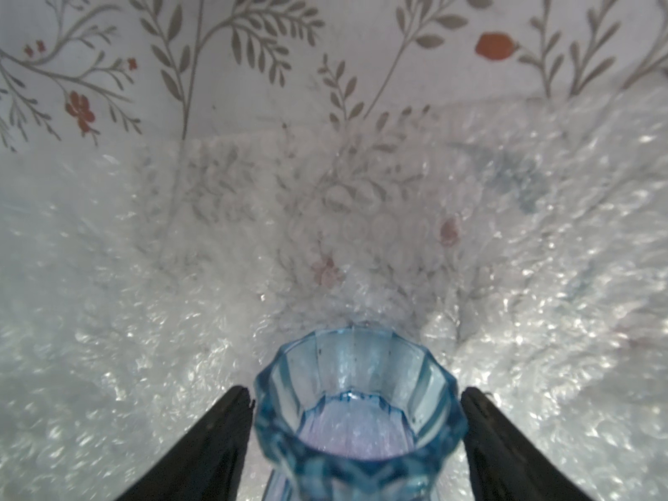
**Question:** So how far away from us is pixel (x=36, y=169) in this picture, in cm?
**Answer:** 13.8 centimetres from the camera.

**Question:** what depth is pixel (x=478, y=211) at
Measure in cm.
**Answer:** The camera is 8.9 centimetres from pixel (x=478, y=211).

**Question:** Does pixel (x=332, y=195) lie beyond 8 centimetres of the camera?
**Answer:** yes

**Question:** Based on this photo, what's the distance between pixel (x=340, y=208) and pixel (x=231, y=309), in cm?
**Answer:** Best guess: 7.1 centimetres.

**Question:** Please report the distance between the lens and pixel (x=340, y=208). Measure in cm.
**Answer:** I'd say 10.2 centimetres.

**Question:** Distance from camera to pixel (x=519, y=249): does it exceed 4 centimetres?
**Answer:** yes

